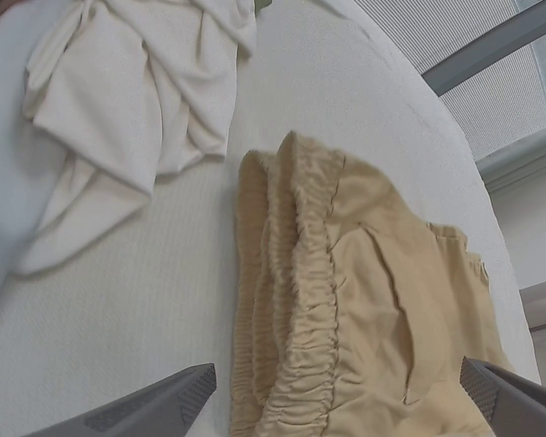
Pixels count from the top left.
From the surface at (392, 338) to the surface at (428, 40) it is 148.0 centimeters.
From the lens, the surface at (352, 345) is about 10.8 centimeters away.
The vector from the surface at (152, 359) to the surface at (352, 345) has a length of 8.7 centimeters.
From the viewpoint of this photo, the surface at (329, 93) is 28.7 centimeters away.
